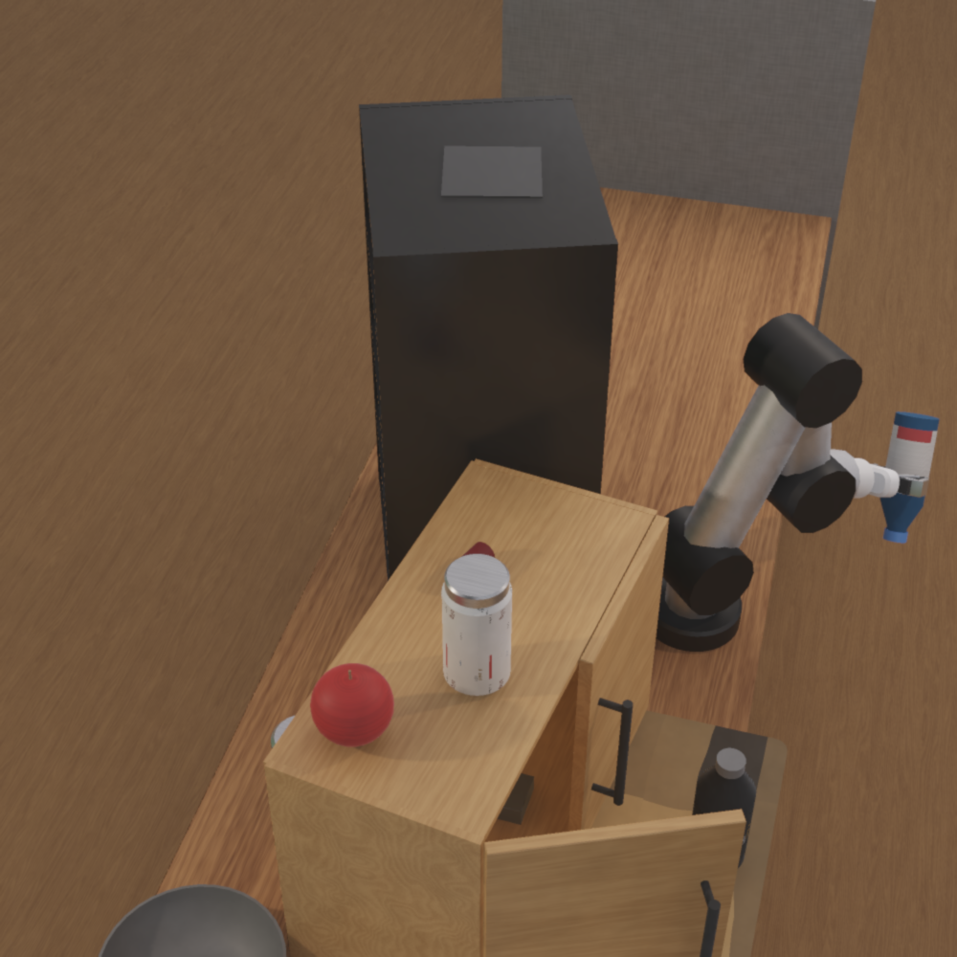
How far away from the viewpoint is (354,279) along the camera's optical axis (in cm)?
368.3

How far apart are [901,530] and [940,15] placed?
328.9cm

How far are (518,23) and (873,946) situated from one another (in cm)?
158.3

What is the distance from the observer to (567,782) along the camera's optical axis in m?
1.76

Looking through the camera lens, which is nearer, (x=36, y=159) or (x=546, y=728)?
(x=546, y=728)

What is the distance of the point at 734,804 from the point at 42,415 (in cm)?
211.3

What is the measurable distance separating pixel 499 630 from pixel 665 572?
20.50 inches

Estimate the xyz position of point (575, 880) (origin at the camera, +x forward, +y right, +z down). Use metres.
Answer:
(1.372, 0.086, 0.355)

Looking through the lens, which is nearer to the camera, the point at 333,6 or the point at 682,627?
the point at 682,627

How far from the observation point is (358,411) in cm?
329.9

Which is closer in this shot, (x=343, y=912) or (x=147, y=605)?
(x=343, y=912)

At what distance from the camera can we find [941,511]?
3.06 metres

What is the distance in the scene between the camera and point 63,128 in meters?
4.24

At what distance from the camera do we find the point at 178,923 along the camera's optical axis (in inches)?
63.25

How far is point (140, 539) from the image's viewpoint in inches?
118.01

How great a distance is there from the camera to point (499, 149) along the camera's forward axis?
1723mm

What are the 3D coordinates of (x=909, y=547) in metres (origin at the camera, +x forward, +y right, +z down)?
(2.983, 0.827, 0.133)
